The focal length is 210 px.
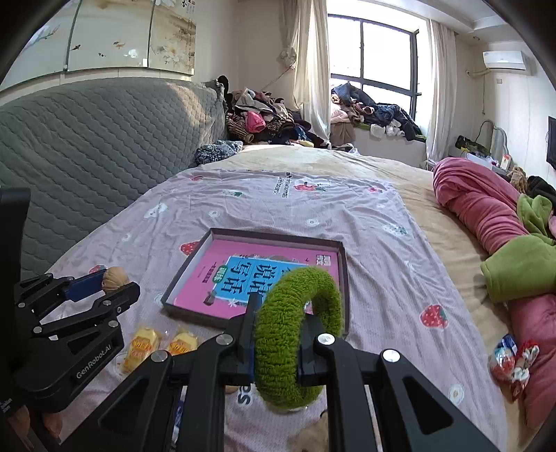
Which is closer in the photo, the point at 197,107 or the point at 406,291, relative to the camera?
the point at 406,291

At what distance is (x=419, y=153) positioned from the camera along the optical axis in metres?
2.214

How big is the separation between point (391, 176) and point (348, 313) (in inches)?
39.25

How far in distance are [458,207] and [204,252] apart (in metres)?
0.893

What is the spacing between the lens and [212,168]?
103.8 cm

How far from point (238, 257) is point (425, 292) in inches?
15.90

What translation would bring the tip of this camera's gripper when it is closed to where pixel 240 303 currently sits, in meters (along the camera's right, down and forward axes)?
(-0.062, 0.065, 0.223)

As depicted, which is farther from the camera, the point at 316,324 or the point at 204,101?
the point at 204,101

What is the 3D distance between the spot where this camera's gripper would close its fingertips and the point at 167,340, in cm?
25.8

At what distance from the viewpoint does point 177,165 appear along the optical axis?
1025 mm

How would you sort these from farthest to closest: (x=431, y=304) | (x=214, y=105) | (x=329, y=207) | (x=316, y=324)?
1. (x=214, y=105)
2. (x=329, y=207)
3. (x=431, y=304)
4. (x=316, y=324)

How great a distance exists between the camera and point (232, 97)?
5.638 feet

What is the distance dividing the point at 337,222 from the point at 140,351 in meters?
0.523

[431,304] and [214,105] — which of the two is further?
[214,105]

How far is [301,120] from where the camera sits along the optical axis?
6.461 ft

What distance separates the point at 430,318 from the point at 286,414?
29.5 centimetres

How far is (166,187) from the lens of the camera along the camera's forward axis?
2.432 ft

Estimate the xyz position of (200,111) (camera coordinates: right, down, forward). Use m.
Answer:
(-0.512, -0.895, 1.180)

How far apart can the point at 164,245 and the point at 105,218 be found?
15.56 inches

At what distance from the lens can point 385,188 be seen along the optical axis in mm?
790

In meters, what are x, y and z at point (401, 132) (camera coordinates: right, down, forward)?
(1.617, -1.420, 2.133)

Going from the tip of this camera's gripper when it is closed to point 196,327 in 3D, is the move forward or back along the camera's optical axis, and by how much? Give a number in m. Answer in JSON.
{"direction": "forward", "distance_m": 0.182}

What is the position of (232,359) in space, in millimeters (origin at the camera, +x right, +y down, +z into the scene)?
(-16, 42, 68)

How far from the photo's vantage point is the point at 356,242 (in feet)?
1.598

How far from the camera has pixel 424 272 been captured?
396 mm

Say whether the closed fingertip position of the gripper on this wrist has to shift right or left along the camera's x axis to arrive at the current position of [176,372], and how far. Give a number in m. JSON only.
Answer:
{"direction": "left", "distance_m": 0.036}

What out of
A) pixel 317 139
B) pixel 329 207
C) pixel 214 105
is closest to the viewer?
pixel 329 207
